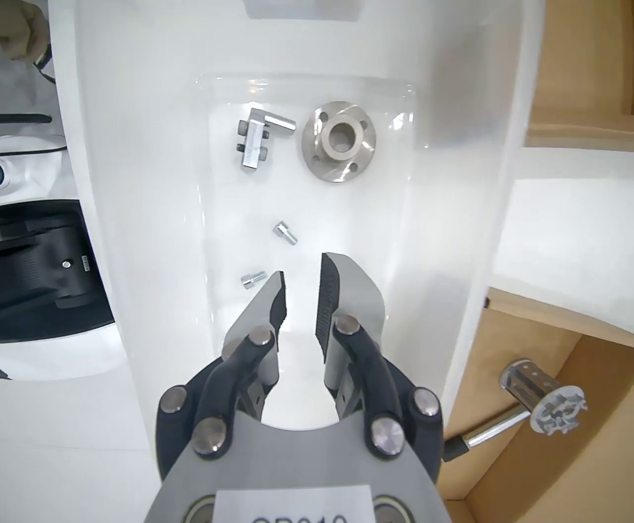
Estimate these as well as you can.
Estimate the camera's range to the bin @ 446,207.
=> about 208 millimeters
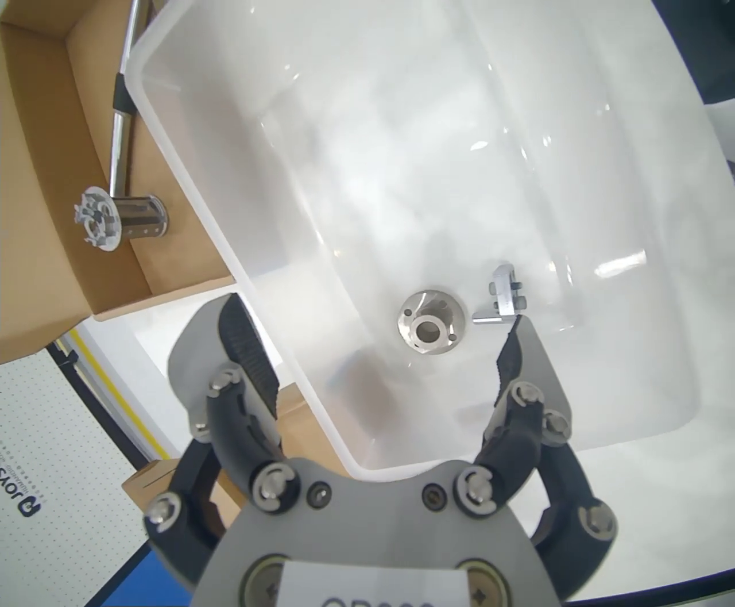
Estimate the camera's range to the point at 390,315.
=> about 242 millimeters
